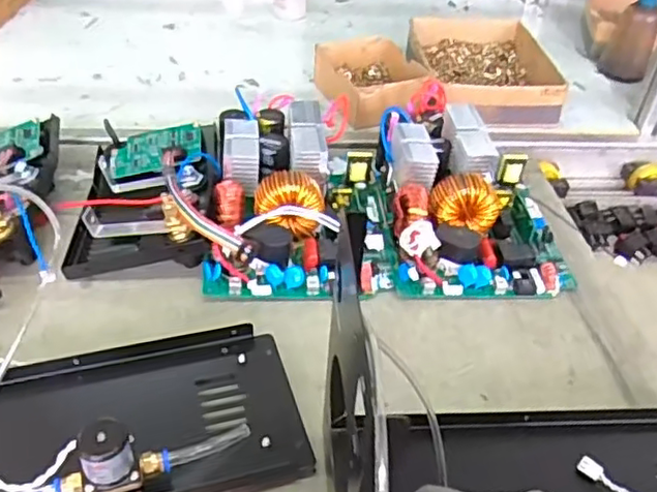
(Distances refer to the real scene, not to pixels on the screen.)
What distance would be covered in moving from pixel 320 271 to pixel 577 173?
0.413m

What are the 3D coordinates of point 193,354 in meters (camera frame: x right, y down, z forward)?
(-0.102, 0.082, 0.495)

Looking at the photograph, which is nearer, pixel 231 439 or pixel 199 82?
pixel 231 439

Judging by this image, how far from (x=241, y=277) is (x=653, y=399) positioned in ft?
1.129

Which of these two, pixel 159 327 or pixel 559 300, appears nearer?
pixel 159 327

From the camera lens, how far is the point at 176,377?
1.571 feet

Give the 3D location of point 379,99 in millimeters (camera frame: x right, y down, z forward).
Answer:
(60, -174, 778)

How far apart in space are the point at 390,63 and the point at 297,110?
9.68 inches

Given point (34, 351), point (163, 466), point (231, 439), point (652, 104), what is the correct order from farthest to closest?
point (652, 104)
point (34, 351)
point (231, 439)
point (163, 466)

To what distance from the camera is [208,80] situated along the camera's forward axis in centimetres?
85.7

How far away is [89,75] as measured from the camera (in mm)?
850

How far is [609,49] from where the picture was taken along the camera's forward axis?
36.41 inches

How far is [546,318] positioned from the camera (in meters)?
0.569

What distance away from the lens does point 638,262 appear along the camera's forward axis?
2.441 ft

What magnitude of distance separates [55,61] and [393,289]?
592mm

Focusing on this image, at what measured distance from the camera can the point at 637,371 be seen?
532mm

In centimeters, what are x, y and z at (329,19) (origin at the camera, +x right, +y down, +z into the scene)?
(0.2, -36.4, 104.6)

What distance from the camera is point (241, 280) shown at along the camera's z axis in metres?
0.558

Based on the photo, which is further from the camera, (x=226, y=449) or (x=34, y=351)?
(x=34, y=351)

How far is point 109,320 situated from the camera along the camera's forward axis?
0.532m

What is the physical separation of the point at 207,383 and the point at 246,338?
4.8 cm

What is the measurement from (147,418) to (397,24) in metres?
0.788

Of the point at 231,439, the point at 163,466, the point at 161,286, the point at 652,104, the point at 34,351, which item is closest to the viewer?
the point at 163,466
